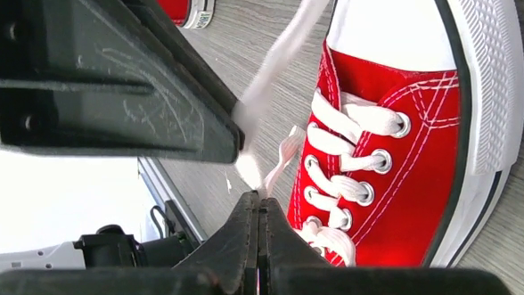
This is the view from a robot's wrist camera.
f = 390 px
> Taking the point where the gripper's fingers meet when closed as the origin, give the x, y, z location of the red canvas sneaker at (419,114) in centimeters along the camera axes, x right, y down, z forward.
5.8, -3.3, -1.1
